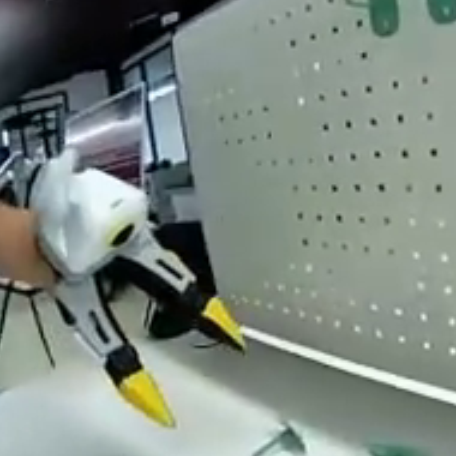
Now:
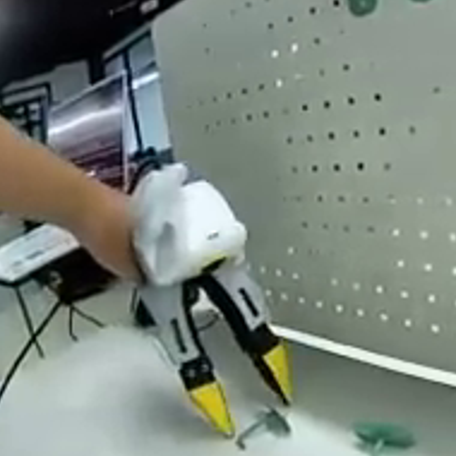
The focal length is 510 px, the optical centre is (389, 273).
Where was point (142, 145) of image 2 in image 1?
[157, 157]
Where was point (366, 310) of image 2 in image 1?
[384, 332]
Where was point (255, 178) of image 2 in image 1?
[275, 196]
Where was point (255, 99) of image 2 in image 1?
[276, 117]
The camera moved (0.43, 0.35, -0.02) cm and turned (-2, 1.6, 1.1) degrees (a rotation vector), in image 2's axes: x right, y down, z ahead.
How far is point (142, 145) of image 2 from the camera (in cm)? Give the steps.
Match in image 1: (157, 157)
Lens distortion: too large to triangulate
Estimated depth ≈ 514.2 cm
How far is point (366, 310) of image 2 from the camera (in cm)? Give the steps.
Match in image 1: (384, 332)
Lens distortion: small
With the camera's turn undone = (384, 332) rotated by (2, -1.6, -1.1) degrees = (371, 314)
Disparity in x = 371 - 366 = 5 px, too small to triangulate
Estimated depth ≈ 44.2 cm
